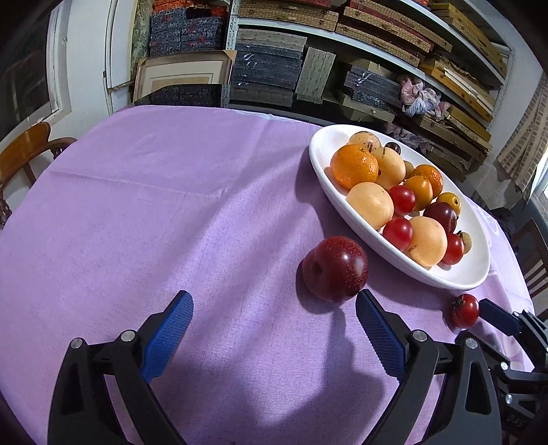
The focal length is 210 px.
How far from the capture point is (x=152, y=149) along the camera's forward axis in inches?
8.47

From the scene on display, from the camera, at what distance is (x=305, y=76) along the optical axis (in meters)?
0.98

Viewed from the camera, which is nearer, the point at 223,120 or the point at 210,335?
the point at 210,335

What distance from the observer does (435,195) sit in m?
0.20

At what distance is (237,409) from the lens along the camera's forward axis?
81mm

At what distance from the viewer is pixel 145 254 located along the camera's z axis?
0.426ft

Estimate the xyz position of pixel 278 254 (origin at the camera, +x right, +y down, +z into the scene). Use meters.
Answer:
(0.002, 0.015, 0.147)

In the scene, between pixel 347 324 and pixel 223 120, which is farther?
pixel 223 120

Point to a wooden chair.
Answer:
[24,154]

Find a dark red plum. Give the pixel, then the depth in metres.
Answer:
(335,269), 0.111 metres

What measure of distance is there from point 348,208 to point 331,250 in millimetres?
41

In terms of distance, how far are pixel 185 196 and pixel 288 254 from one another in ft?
0.34

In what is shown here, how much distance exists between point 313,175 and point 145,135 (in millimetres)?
241

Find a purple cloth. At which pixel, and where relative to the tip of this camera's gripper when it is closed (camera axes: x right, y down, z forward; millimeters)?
(171,205), offset (-87, -58, 32)

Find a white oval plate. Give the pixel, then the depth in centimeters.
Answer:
[343,205], 14.4 centimeters

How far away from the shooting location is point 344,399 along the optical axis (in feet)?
0.30

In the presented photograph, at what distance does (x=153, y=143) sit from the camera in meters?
0.22

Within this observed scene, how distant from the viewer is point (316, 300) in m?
0.13

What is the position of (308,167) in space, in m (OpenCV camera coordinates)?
(0.035, -0.069, 0.214)

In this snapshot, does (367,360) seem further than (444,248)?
No

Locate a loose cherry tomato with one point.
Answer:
(464, 310)

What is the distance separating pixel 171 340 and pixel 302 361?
0.239ft
